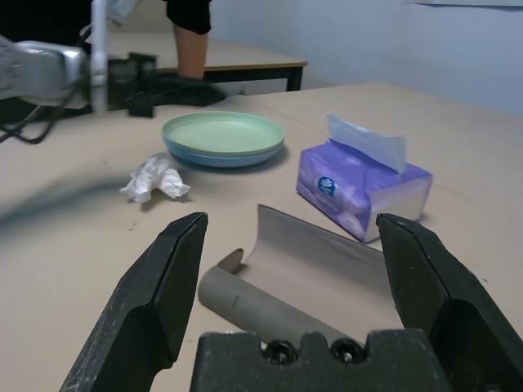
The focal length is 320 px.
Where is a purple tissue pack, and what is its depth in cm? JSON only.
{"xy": [353, 188], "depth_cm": 32.7}
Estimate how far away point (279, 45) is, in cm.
199.3
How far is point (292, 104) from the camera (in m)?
0.795
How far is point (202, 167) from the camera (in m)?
0.453
